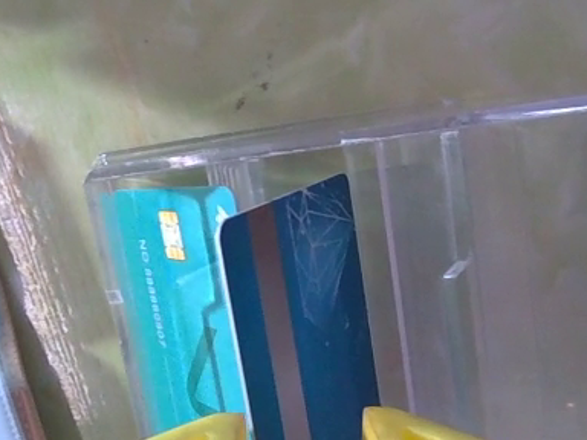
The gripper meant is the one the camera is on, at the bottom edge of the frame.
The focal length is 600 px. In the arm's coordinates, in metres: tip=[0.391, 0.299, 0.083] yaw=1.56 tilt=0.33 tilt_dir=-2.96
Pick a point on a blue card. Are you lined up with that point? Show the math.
Blue card: pixel (291, 257)
Where the gripper would land: (312, 371)
Error right in the picture ≈ -0.003 m
Error up in the picture ≈ 0.024 m
Picture right, in the arm's axes = (cos(yaw), sin(yaw)) = (cos(1.56), sin(1.56)) = (0.011, 1.000)
Picture up, in the arm's axes = (-sin(yaw), cos(yaw)) = (-1.000, 0.011)
Move = error right * picture right + error up * picture up = -0.003 * (0.011, 1.000) + 0.024 * (-1.000, 0.011) = (-0.024, -0.003) m
Target = tip + move = (0.391, 0.299) + (-0.024, -0.003) = (0.367, 0.296) m
Length of the move = sqrt((-0.024)^2 + (-0.003)^2) = 0.024 m
Lined up (within 0.02 m)? 0.024 >= 0.02, so no
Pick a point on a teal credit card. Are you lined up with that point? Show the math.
Teal credit card: pixel (161, 231)
Where the gripper would land: (312, 371)
Error right in the picture ≈ -0.033 m
Error up in the picture ≈ 0.028 m
Picture right, in the arm's axes = (cos(yaw), sin(yaw)) = (cos(1.56), sin(1.56)) = (0.011, 1.000)
Picture up, in the arm's axes = (-sin(yaw), cos(yaw)) = (-1.000, 0.011)
Move = error right * picture right + error up * picture up = -0.033 * (0.011, 1.000) + 0.028 * (-1.000, 0.011) = (-0.028, -0.033) m
Target = tip + move = (0.391, 0.299) + (-0.028, -0.033) = (0.363, 0.266) m
Length of the move = sqrt((-0.028)^2 + (-0.033)^2) = 0.043 m
Lined up (within 0.02 m)? 0.043 >= 0.02, so no
